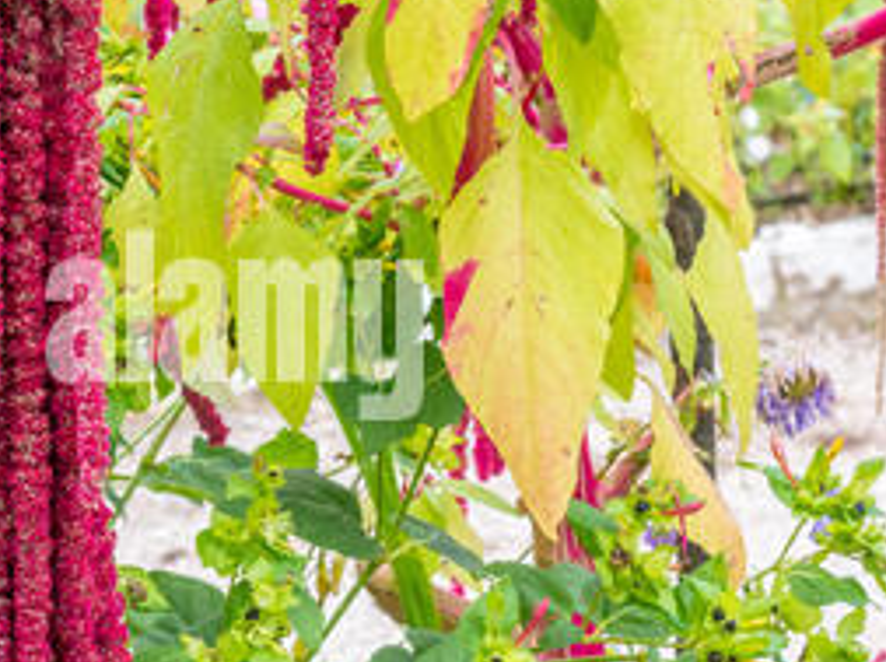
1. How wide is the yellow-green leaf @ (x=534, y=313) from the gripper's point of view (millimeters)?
68 mm
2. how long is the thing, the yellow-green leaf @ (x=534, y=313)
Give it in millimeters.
176 mm
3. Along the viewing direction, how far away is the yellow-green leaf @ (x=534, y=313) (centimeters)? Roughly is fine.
110 cm
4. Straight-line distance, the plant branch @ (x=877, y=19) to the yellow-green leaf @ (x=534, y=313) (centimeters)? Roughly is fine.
35 cm
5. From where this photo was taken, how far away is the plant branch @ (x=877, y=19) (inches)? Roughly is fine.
53 in
